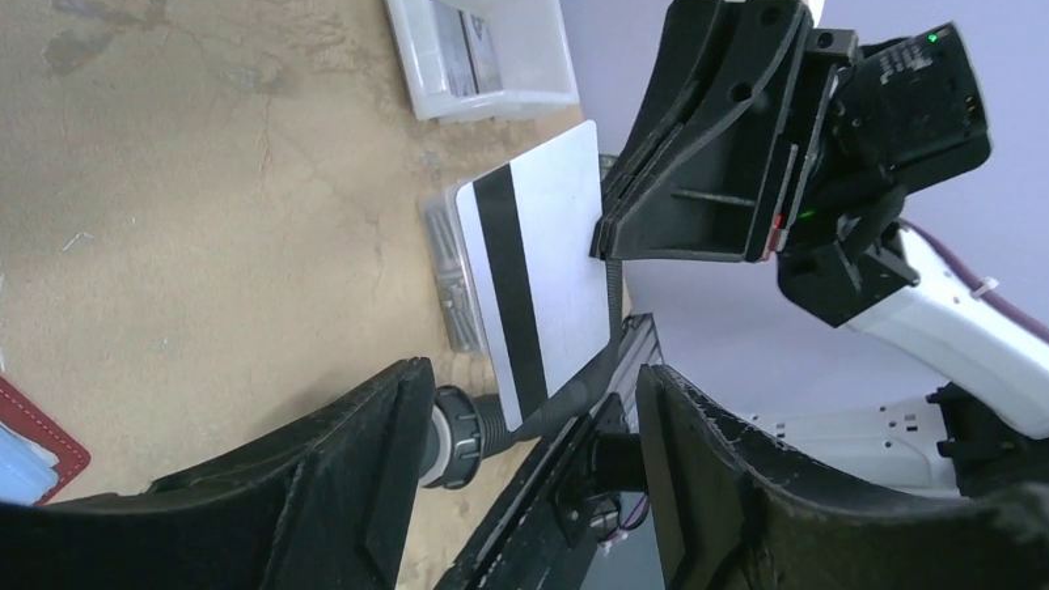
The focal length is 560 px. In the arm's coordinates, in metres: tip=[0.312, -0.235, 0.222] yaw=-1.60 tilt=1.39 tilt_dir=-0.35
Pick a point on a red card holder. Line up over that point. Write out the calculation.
Red card holder: pixel (43, 425)
Going straight down, the gripper lands at: (127, 416)
Offset right in the image ≈ -0.029 m
Offset up in the image ≈ -0.007 m
Image right, in the arm's axes = (cos(yaw), sin(yaw)) = (cos(-1.60), sin(-1.60)) = (-0.029, -1.000)
Image up, in the arm's axes = (-sin(yaw), cos(yaw)) = (1.000, -0.029)
Move = offset right × image right + offset up × image up = -0.029 × (-0.029, -1.000) + (-0.007) × (1.000, -0.029) = (-0.006, 0.029) m
Target = tip + move = (0.312, -0.235) + (-0.006, 0.029) = (0.306, -0.206) m
Length of the move = √((-0.006)² + 0.029²) = 0.030 m
Lined up before moving (within 0.02 m)? 0.030 ≥ 0.02, so no
